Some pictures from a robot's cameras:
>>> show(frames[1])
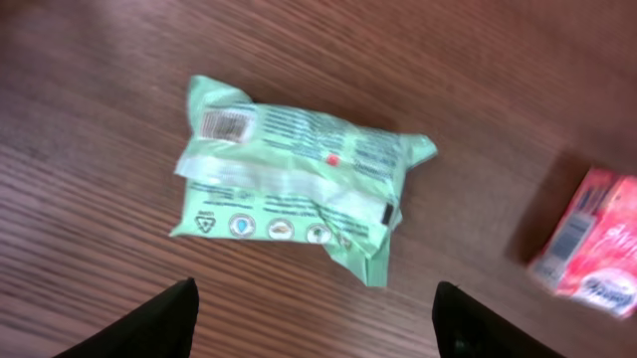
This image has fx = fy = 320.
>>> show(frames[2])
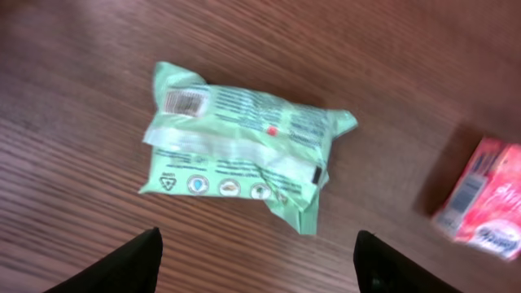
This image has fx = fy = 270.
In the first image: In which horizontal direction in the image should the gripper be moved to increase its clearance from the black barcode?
left
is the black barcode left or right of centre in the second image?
right
